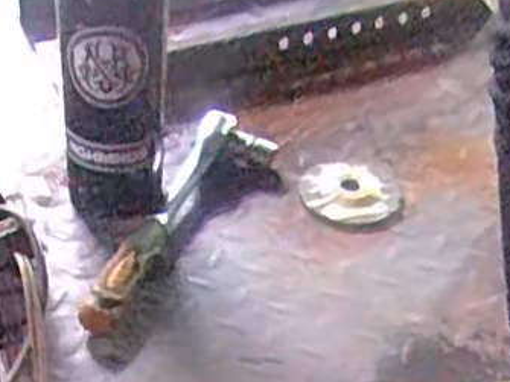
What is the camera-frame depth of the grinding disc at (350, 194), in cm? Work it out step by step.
Opposite edges: (298, 194), (402, 194)
Real size parallel to the image plane ≈ 8.5 cm
Size in the image = 402 - 298 = 104 px
Focal length ≈ 910 px
Depth = focal length × real size / size in the image = 910 × 8.5 / 104 = 74.4 cm
